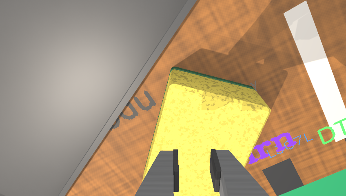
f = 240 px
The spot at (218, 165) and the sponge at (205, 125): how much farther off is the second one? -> 5.0 cm
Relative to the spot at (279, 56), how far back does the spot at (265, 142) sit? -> 2.9 cm
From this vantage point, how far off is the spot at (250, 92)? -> 16.3 cm
